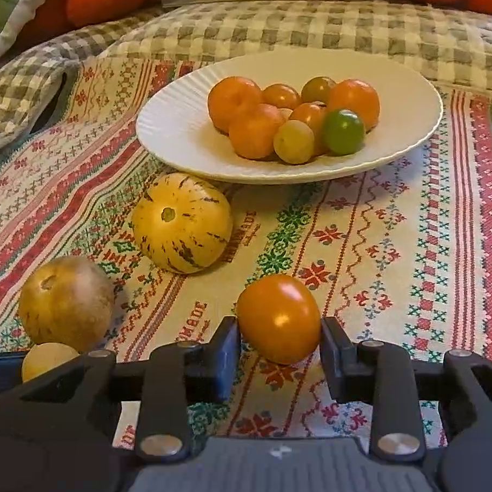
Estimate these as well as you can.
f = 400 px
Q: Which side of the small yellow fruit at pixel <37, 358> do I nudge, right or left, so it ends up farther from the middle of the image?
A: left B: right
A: B
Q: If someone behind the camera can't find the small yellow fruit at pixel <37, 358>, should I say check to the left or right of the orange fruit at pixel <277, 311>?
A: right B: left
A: B
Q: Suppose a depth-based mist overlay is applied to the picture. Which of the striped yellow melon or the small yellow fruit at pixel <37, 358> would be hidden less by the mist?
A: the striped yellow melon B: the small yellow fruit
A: B
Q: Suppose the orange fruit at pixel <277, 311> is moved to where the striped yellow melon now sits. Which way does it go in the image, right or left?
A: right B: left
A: B
